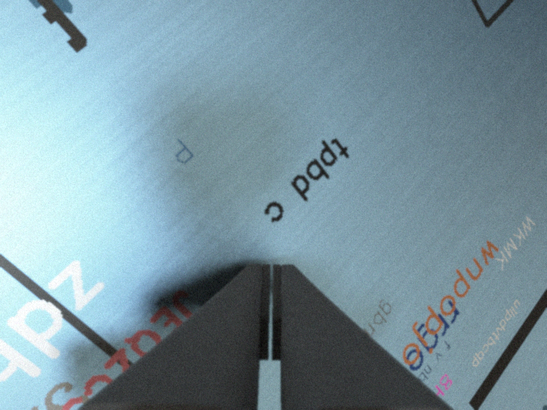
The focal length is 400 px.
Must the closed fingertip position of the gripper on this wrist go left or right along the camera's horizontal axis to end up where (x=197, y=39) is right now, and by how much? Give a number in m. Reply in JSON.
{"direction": "left", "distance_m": 0.020}

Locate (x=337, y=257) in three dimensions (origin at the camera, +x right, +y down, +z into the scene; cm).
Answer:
(2.1, 1.7, 13.0)

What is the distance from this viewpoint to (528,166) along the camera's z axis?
16.5cm

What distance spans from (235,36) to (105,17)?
0.034 meters

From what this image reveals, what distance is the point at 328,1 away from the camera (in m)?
0.124

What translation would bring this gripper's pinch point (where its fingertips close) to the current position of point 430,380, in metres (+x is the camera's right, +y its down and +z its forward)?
(0.059, 0.042, 0.032)

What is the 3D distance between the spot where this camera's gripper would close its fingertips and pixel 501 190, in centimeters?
10.4

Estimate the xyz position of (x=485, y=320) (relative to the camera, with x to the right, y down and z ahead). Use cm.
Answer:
(8.4, 4.6, 15.9)

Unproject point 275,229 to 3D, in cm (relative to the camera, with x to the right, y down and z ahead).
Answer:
(0.1, 0.7, 12.1)

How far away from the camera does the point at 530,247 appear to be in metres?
0.168

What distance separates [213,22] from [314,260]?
7.6 cm

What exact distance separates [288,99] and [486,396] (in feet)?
0.465

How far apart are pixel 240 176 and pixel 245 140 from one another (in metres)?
0.010

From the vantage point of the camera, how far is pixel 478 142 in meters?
0.153

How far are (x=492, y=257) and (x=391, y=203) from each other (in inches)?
2.16

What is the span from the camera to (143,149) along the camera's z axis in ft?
0.344

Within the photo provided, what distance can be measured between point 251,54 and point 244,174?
34mm

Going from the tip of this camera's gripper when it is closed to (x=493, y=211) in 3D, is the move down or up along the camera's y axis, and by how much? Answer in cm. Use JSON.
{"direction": "up", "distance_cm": 2.0}

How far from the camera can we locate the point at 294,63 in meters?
0.121

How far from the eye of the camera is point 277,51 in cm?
11.8

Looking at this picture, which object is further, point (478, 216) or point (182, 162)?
point (478, 216)

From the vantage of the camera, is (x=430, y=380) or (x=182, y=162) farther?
(x=430, y=380)

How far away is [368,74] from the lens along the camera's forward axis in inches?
5.17

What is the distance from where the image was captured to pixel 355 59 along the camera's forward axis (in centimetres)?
12.9
